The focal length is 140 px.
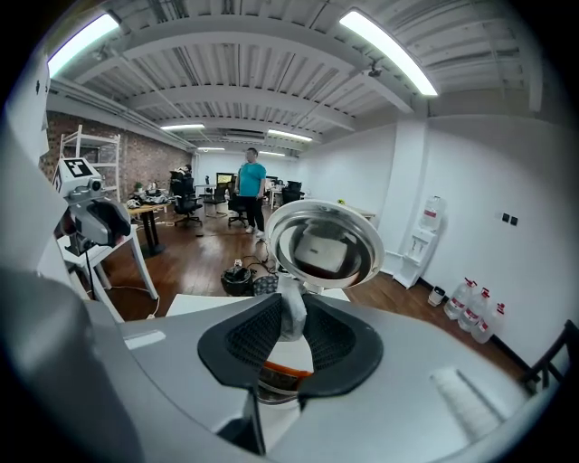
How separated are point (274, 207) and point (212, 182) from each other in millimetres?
3077

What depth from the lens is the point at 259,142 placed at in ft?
15.617

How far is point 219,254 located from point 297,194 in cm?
156.8

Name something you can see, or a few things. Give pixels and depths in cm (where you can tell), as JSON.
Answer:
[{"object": "lid", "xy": [325, 241], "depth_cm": 12.6}, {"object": "tea bag", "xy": [290, 304]}]

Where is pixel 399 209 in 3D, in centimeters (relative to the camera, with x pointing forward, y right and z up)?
(188.8, 178.5, 31.3)

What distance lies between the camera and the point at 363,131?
265.1cm

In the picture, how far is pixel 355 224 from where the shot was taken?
10.3cm

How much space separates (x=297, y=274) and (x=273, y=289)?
3.706 ft

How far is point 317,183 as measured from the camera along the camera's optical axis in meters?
4.968

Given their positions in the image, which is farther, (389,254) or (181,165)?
(181,165)

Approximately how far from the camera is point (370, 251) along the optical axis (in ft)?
0.353

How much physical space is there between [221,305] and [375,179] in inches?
126.53

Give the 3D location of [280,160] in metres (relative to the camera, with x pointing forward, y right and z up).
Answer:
(5.499, -0.458, 2.917)

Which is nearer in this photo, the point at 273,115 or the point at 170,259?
the point at 170,259

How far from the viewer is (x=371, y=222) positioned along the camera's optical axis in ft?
8.879

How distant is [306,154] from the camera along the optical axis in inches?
220.41

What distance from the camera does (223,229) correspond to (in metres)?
2.935

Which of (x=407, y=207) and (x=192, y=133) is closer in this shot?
(x=407, y=207)
